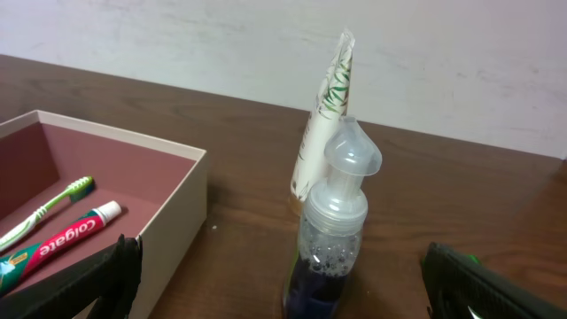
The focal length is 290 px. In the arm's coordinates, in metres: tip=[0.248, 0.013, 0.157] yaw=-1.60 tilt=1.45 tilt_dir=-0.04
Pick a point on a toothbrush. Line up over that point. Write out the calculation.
Toothbrush: at (81, 186)
Going straight down, the gripper lands: below the image
Error right in the image ≈ -0.203 m
Error up in the image ≈ 0.179 m
Image right, in the arm's axes = (cos(yaw), sin(yaw)) = (cos(-1.60), sin(-1.60)) = (-0.029, -1.000)
Image up, in the arm's axes = (-sin(yaw), cos(yaw)) = (1.000, -0.029)
Move = error right * image right + error up * image up = -0.203 * (-0.029, -1.000) + 0.179 * (1.000, -0.029) = (0.185, 0.198) m
New position = tip + move = (0.248, 0.013) + (0.185, 0.198) = (0.433, 0.211) m
Distance to move = sqrt(0.185^2 + 0.198^2) = 0.271 m
Lined up before the move (within 0.02 m)? 0.271 >= 0.02, so no
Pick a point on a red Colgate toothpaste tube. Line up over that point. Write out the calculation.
Red Colgate toothpaste tube: at (22, 261)
Going straight down, the gripper lands: below the image
Error right in the image ≈ -0.199 m
Error up in the image ≈ 0.088 m
Image right, in the arm's axes = (cos(yaw), sin(yaw)) = (cos(-1.60), sin(-1.60)) = (-0.029, -1.000)
Image up, in the arm's axes = (-sin(yaw), cos(yaw)) = (1.000, -0.029)
Move = error right * image right + error up * image up = -0.199 * (-0.029, -1.000) + 0.088 * (1.000, -0.029) = (0.094, 0.196) m
New position = tip + move = (0.248, 0.013) + (0.094, 0.196) = (0.342, 0.209) m
Distance to move = sqrt(0.094^2 + 0.196^2) = 0.217 m
Lined up before the move (within 0.02 m)? 0.217 >= 0.02, so no
